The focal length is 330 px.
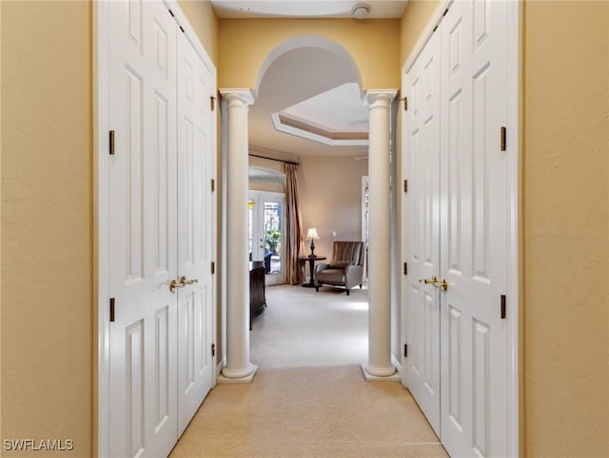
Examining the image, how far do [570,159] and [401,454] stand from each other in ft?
5.52

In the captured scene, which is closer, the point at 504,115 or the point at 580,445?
the point at 580,445

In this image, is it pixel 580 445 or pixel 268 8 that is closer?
pixel 580 445

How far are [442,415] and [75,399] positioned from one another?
1.77 m

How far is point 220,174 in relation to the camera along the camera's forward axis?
2.76 m

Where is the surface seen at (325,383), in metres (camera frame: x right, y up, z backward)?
(0.17, -1.22, -2.64)

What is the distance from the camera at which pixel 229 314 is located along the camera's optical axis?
271 centimetres

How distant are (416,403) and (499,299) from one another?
1387mm

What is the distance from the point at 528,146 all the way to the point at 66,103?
4.98 ft

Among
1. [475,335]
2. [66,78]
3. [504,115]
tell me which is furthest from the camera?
[475,335]

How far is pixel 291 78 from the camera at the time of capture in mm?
3926

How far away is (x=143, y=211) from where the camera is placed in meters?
1.51

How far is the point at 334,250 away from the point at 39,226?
644 cm

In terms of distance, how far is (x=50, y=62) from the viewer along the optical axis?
38.7 inches

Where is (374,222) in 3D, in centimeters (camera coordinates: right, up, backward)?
(58, 5, -275)

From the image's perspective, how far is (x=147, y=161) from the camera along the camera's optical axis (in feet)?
5.10

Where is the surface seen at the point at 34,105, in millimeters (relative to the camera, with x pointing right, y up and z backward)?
(-748, 342, -926)

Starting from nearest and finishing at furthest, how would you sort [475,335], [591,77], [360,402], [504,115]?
[591,77] < [504,115] < [475,335] < [360,402]

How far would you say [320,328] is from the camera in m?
4.18

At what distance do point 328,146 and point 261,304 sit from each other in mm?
3911

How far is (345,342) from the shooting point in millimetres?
3625

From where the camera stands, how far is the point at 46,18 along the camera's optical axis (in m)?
0.97
